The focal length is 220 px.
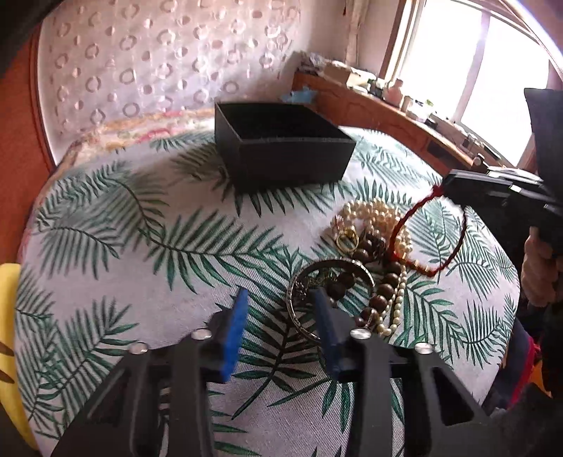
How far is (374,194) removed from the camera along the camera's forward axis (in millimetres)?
248

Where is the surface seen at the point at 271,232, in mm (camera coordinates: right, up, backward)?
(-8, 5, -179)

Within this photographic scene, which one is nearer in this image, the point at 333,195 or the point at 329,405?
the point at 329,405

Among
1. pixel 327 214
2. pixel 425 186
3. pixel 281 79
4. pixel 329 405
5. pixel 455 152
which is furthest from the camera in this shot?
pixel 281 79

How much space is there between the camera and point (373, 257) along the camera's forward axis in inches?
6.97

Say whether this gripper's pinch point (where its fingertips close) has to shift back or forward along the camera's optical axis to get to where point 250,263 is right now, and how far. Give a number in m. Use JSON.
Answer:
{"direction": "forward", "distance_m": 0.026}

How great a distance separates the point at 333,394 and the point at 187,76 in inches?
83.11

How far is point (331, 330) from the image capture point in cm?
8.0

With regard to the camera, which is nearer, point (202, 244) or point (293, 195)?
point (202, 244)

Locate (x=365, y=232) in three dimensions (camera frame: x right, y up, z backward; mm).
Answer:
(80, 7, -196)

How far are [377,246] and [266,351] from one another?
5.01 inches

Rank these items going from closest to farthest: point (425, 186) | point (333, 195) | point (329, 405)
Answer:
point (329, 405) < point (333, 195) < point (425, 186)

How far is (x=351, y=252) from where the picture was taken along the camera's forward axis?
17.6 cm

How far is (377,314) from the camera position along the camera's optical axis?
137mm

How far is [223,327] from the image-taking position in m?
0.082

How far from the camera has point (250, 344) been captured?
0.119 m

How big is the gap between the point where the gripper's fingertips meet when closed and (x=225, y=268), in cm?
4.6

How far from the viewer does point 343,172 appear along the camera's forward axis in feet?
0.772

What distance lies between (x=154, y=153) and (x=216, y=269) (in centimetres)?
20.1

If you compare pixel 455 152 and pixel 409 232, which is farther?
pixel 455 152

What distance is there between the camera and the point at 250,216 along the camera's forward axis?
0.187 metres

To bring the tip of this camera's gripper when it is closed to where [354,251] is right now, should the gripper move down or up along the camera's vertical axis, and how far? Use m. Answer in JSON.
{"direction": "up", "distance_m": 0.025}

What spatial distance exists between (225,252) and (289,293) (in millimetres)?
58

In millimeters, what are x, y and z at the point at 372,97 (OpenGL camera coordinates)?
(689, 1072, -1273)

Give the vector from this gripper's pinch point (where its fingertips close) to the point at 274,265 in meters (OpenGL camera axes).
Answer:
(-0.005, 0.015, -0.029)

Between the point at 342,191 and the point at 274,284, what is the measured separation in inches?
5.69

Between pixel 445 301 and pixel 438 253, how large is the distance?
6.5 cm
